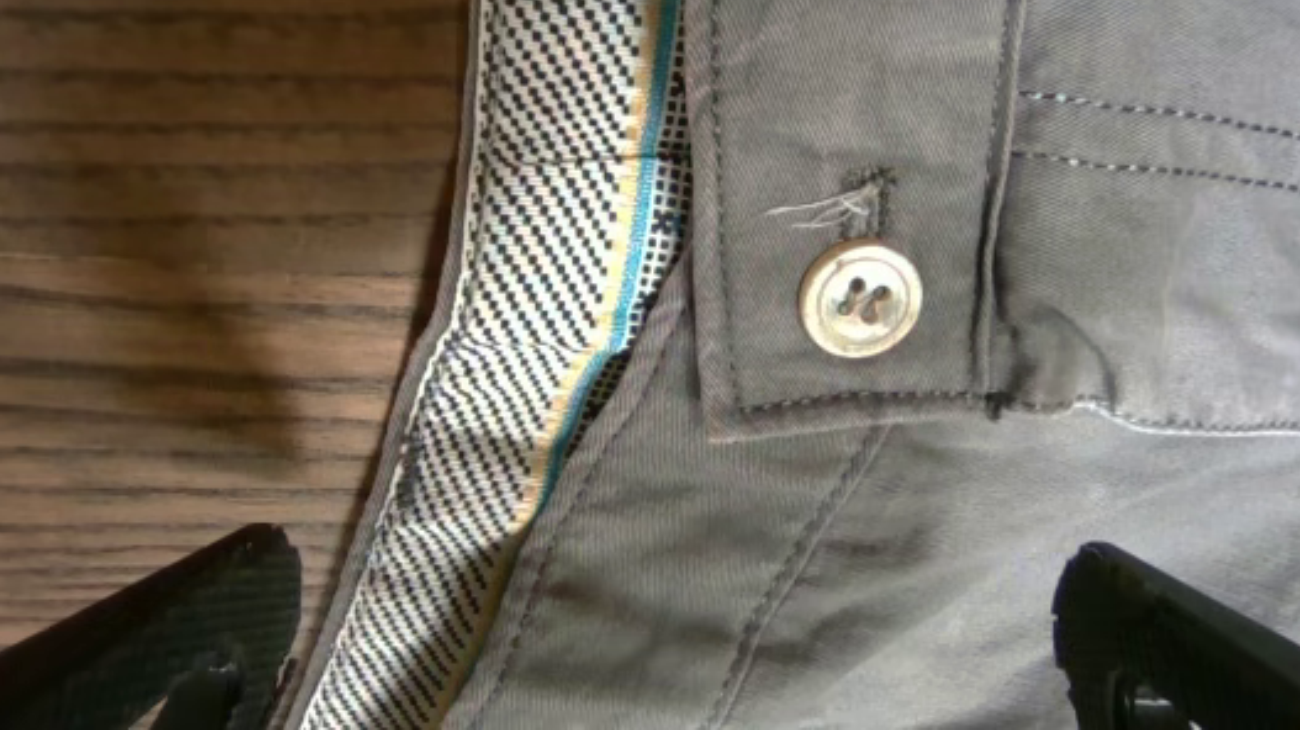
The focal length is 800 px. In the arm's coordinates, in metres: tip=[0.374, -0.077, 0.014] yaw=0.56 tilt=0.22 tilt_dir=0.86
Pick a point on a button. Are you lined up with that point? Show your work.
Button: at (857, 304)
Where the gripper would land: (650, 480)
Gap right in the image ≈ 0.028 m
Gap up in the image ≈ 0.025 m
Image right, in the arm's axes = (cos(yaw), sin(yaw)) = (cos(0.56), sin(0.56)) = (0.847, 0.531)
Image up, in the arm's axes = (-sin(yaw), cos(yaw)) = (-0.531, 0.847)
Move = gap right × image right + gap up × image up = 0.028 × (0.847, 0.531) + 0.025 × (-0.531, 0.847) = (0.010, 0.036) m
Goal = tip + move = (0.374, -0.077) + (0.010, 0.036) = (0.384, -0.041) m
Length of the move = √(0.010² + 0.036²) = 0.037 m
Lined up (within 0.02 m)? 0.037 ≥ 0.02, so no
